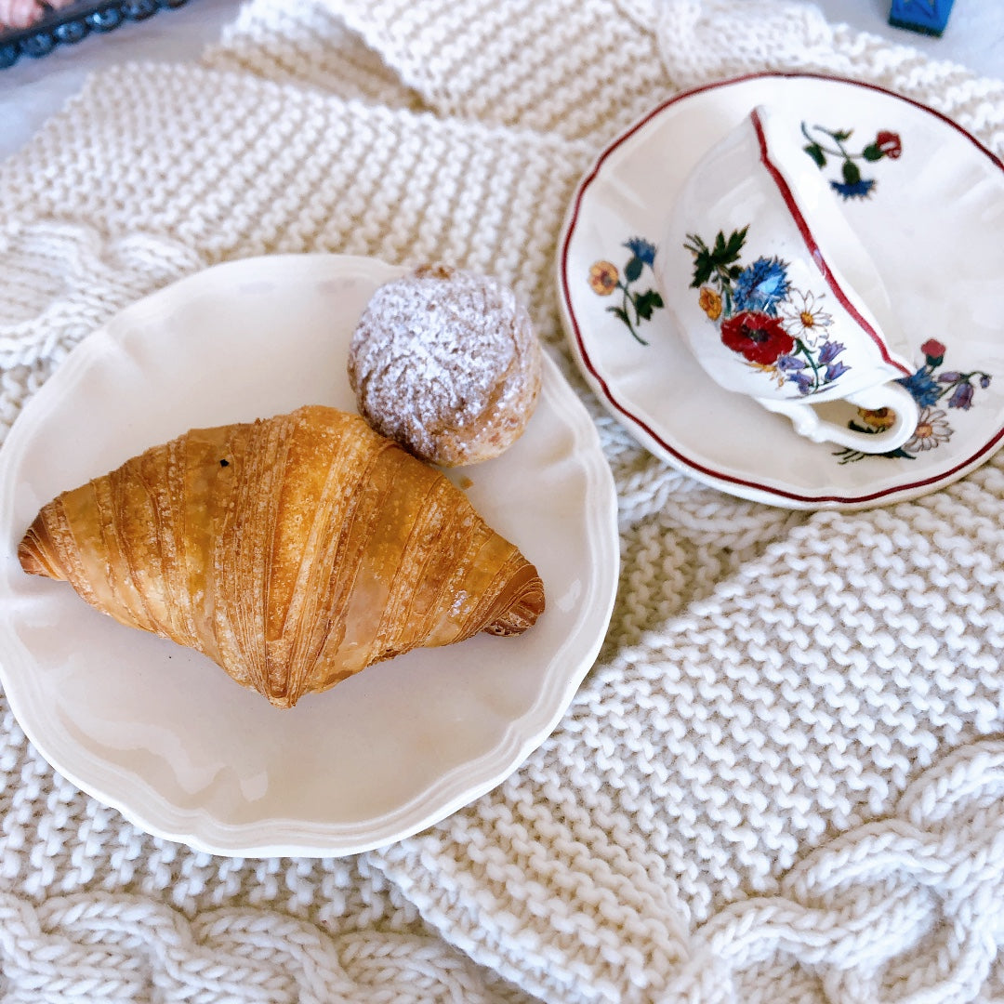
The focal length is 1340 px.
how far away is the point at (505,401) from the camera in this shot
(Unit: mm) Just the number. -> 402
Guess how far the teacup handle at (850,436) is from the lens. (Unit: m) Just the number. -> 0.425
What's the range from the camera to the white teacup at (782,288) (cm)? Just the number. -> 39.8
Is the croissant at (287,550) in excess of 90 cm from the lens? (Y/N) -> N
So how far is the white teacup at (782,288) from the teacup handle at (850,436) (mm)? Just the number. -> 57
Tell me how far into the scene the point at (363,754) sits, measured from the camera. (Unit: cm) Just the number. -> 39.2
